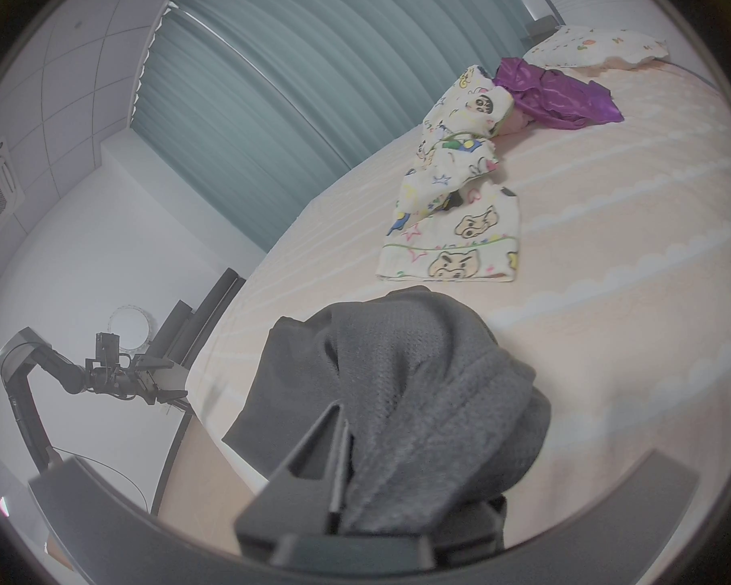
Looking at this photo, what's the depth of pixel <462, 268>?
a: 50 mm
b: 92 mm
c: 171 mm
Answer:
c
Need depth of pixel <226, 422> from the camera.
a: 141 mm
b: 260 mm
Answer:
b
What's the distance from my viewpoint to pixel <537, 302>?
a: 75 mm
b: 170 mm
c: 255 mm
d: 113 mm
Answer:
d
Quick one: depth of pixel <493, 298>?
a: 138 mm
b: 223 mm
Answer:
a
